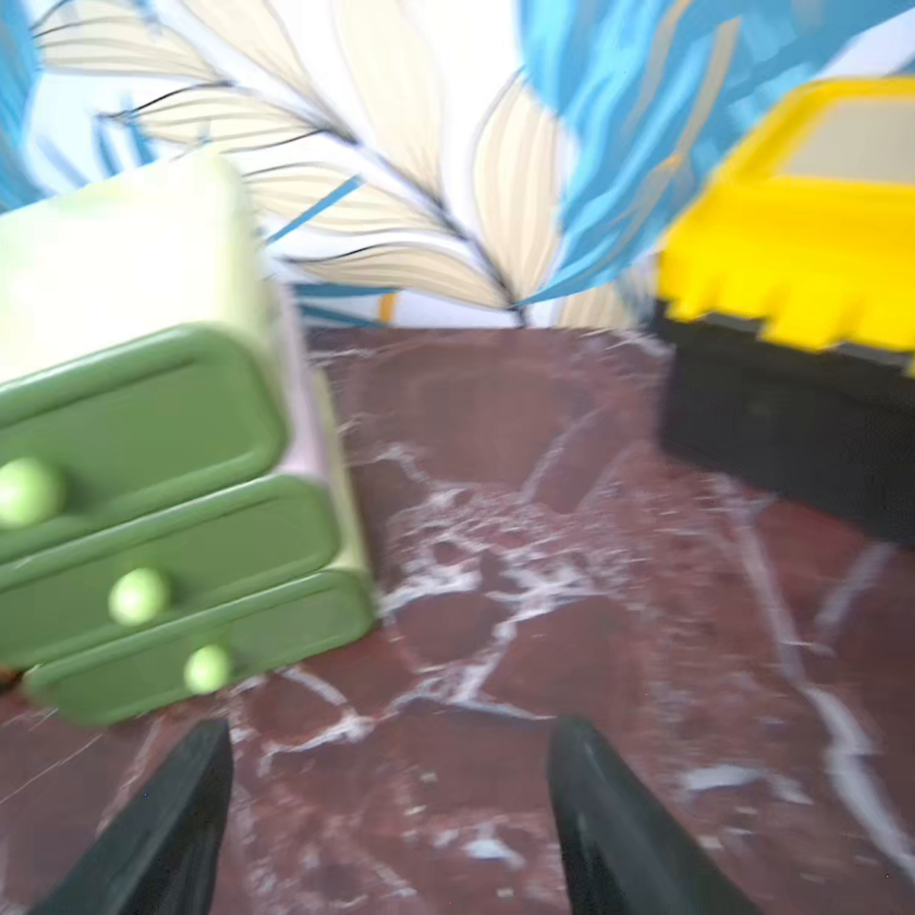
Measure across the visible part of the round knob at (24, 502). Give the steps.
True size: about 2.2 cm
Opposite edges: (10, 462), (32, 524)
Size in pixels = sqrt((32 - 10)^2 + (524 - 462)^2) = 66 px
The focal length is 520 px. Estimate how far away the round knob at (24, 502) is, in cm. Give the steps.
Depth = focal length * true size / size in pixels = 520 * 2.2 / 66 = 17.3 cm
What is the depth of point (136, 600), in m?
0.24
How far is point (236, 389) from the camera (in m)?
0.19
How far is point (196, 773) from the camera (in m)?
0.08
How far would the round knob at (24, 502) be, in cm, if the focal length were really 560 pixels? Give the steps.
Depth = focal length * true size / size in pixels = 560 * 2.2 / 66 = 18.7 cm
